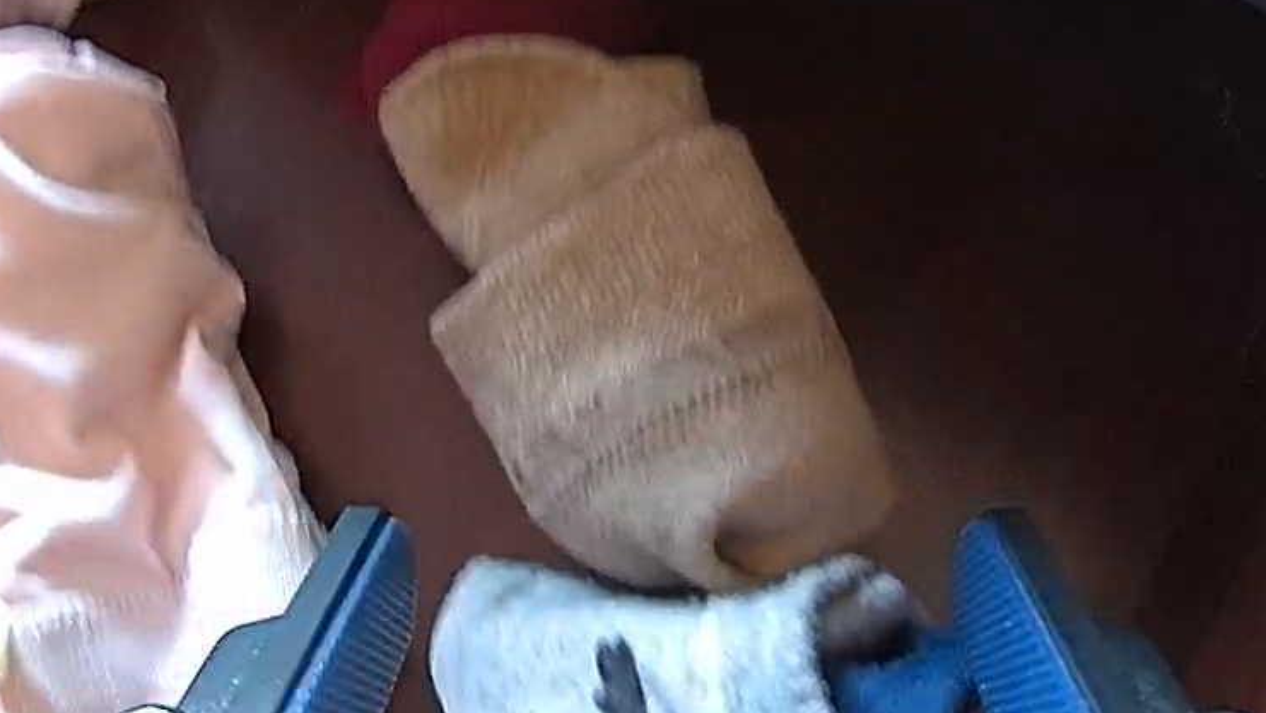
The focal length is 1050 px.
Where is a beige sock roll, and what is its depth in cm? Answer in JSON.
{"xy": [643, 344], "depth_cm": 13.9}
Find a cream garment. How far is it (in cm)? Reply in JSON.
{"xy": [91, 467], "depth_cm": 15.2}
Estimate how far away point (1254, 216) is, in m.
0.19
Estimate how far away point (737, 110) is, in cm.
20.5
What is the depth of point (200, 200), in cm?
20.4
